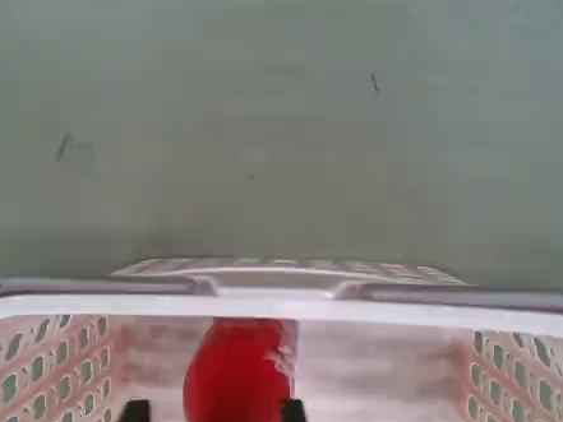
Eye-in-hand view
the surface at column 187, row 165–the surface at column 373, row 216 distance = 5.0 in
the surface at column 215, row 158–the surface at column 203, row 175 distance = 0.5 in
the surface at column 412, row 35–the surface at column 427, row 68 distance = 0.8 in
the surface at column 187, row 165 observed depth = 12.8 in
